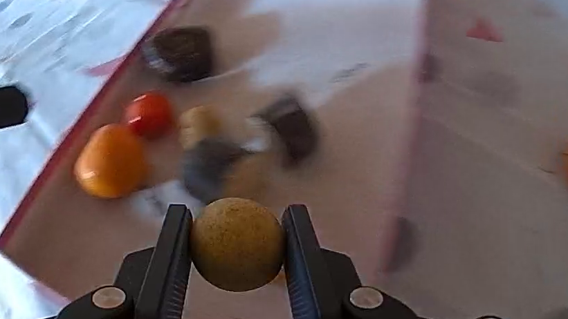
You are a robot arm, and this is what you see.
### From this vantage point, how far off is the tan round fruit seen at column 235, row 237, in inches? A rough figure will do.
About 4 in from the camera.

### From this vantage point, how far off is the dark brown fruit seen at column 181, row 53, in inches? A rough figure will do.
About 11 in from the camera.

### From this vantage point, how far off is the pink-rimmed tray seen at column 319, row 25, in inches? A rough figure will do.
About 12 in from the camera.

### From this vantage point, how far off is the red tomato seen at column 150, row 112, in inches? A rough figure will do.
About 10 in from the camera.

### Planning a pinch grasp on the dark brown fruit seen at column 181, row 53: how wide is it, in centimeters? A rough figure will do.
Something like 5 cm.

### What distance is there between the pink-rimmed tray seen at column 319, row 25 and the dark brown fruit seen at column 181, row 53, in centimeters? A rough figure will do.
About 10 cm, straight-line.

